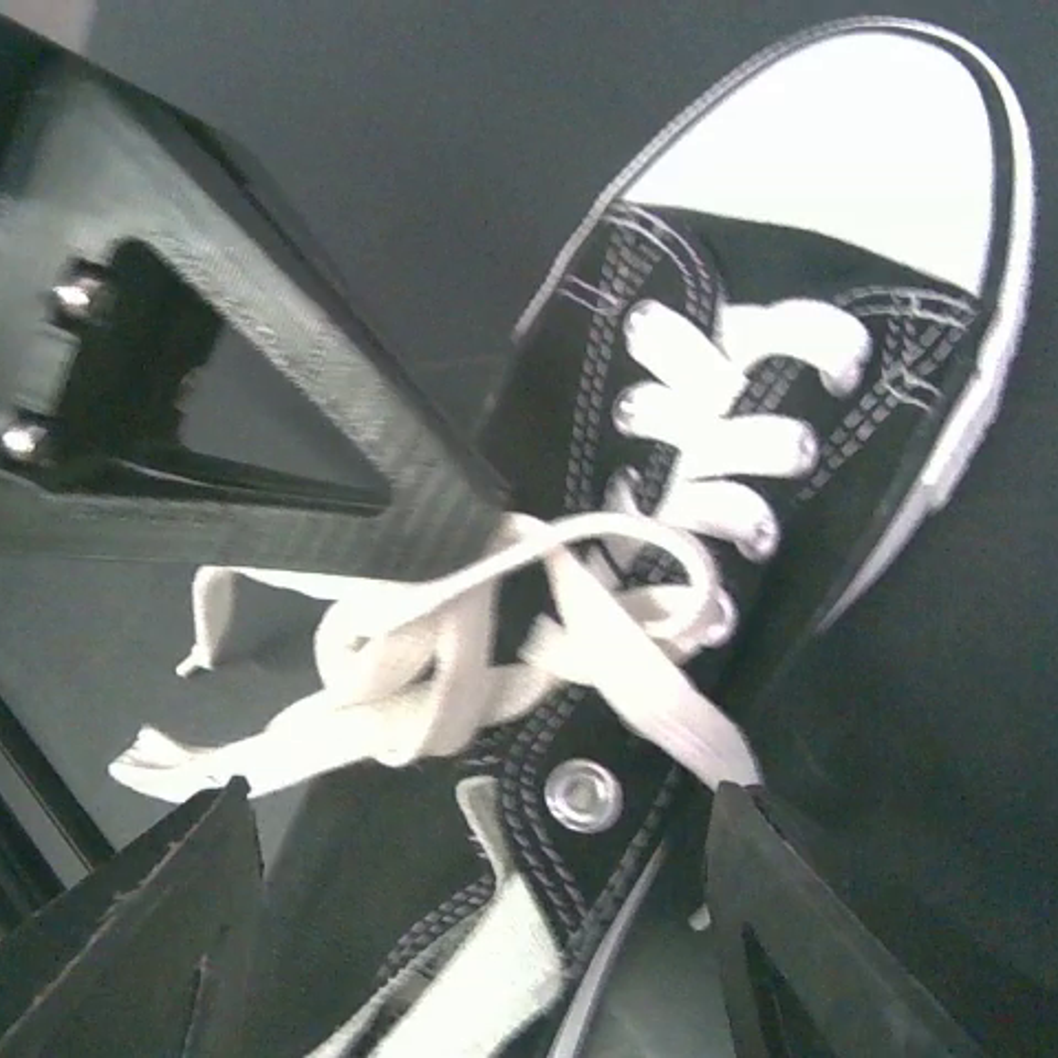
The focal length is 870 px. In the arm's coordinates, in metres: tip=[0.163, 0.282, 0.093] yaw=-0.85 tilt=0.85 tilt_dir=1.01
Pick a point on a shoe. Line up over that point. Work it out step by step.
Shoe: pixel (768, 336)
Where the gripper would land: (547, 834)
Gap right in the picture ≈ 0.038 m
Gap up in the picture ≈ 0.077 m
Picture right, in the arm's axes = (cos(yaw), sin(yaw)) = (cos(-0.85), sin(-0.85)) = (0.660, -0.751)
Picture up, in the arm's axes = (-sin(yaw), cos(yaw)) = (0.751, 0.660)
Move = gap right * picture right + gap up * picture up = 0.038 * (0.660, -0.751) + 0.077 * (0.751, 0.660) = (0.083, 0.022) m
New position = tip + move = (0.163, 0.282) + (0.083, 0.022) = (0.246, 0.304) m
Distance to move = sqrt(0.083^2 + 0.022^2) = 0.086 m
Lined up before the move (within 0.02 m)? 0.086 >= 0.02, so no
